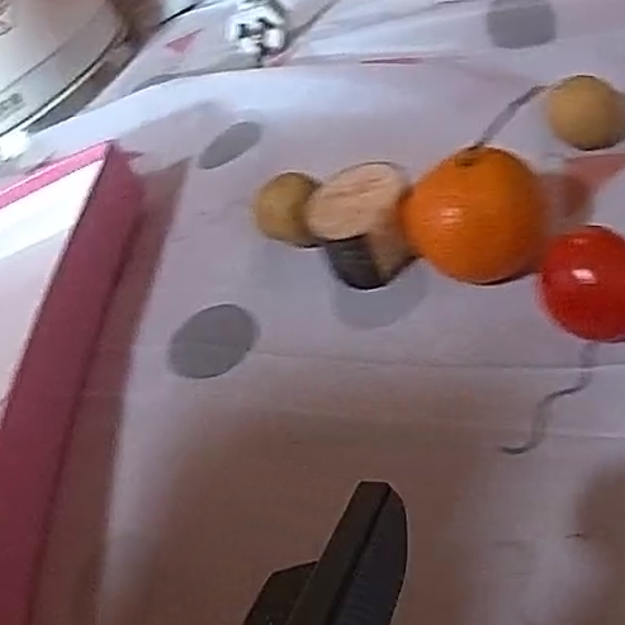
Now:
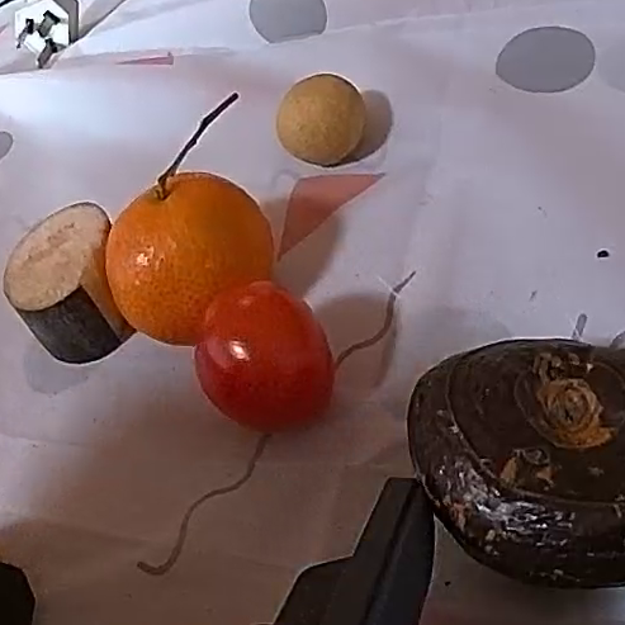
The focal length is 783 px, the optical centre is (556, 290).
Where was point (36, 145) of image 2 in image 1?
[285, 133]
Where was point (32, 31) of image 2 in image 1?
[246, 34]
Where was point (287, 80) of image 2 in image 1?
[531, 80]
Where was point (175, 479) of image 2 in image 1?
[518, 383]
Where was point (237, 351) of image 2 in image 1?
[583, 276]
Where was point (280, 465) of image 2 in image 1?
[612, 366]
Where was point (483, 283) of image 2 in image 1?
out of view
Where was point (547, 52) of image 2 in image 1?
out of view
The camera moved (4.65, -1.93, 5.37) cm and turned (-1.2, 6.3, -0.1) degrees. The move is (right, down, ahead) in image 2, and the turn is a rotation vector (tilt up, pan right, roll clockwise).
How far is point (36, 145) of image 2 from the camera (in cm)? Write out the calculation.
Same point in image 1: (285, 133)
Lens distortion: too large to triangulate
Depth ≈ 23.6 cm
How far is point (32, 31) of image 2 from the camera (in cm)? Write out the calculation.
Same point in image 1: (246, 34)
Lens distortion: too large to triangulate
Depth ≈ 29.8 cm
